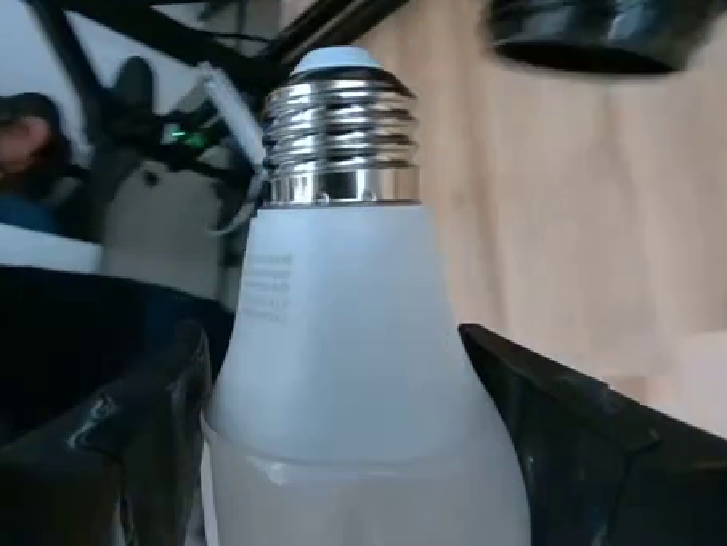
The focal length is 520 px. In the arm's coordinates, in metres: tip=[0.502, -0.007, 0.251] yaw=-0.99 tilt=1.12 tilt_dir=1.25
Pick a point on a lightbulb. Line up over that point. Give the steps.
Lightbulb: pixel (337, 338)
Where the gripper would land: (722, 433)
Offset right in the picture ≈ 0.021 m, ignoring height (the point only appears left of the landing spot because of the viewpoint)
Offset up in the picture ≈ -0.006 m, ignoring height (the point only appears above the landing spot because of the viewpoint)
Picture right, in the arm's axes = (cos(yaw), sin(yaw)) = (cos(-0.99), sin(-0.99)) = (0.549, -0.836)
Picture up, in the arm's axes = (-sin(yaw), cos(yaw)) = (0.836, 0.549)
Move = offset right * picture right + offset up * picture up = 0.021 * (0.549, -0.836) + (-0.006) * (0.836, 0.549) = (0.007, -0.021) m
New position = tip + move = (0.502, -0.007) + (0.007, -0.021) = (0.509, -0.028) m
Length of the move = sqrt(0.007^2 + (-0.021)^2) = 0.022 m
Already lined up (within 0.02 m)? 0.022 >= 0.02, so no
